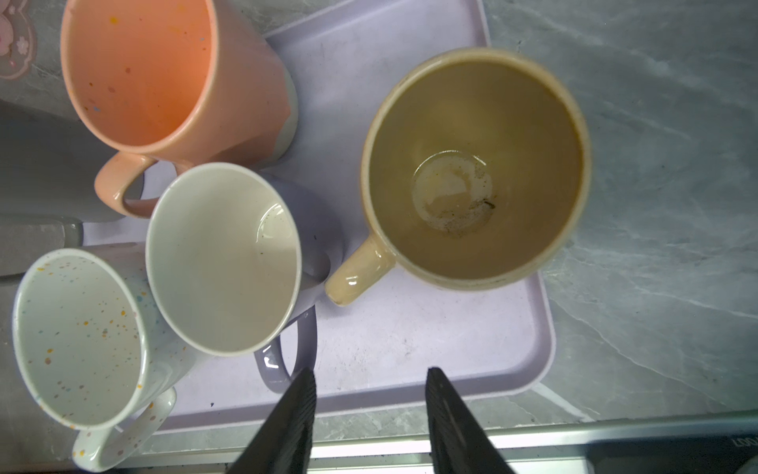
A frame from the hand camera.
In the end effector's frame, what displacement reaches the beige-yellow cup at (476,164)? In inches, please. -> 2.9 to the right, 1.7 up, 4.5 forward
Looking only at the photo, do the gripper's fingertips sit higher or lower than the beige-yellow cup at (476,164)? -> lower
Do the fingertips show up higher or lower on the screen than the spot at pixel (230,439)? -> higher
